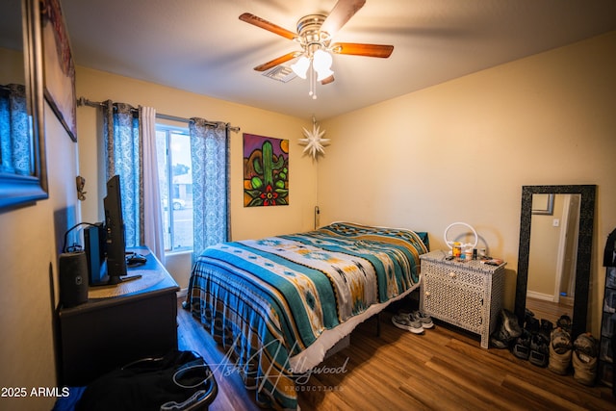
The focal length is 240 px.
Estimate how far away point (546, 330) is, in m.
2.03
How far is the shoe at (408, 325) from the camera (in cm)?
235.8
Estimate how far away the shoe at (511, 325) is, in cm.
207.4
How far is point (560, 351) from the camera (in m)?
1.78
